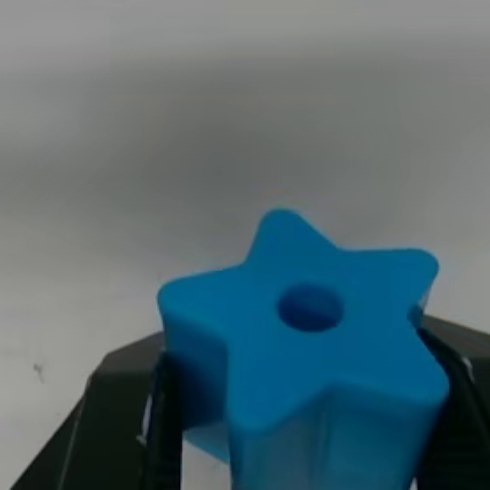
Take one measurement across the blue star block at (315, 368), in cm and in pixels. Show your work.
Real size ≈ 3.0 cm
Endpoints: (182, 392), (426, 349)
Size in pixels = √((426 − 182)² + (392 − 349)²) = 248 px
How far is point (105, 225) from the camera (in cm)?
11.3
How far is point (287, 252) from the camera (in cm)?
8.8
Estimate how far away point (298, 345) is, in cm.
7.7
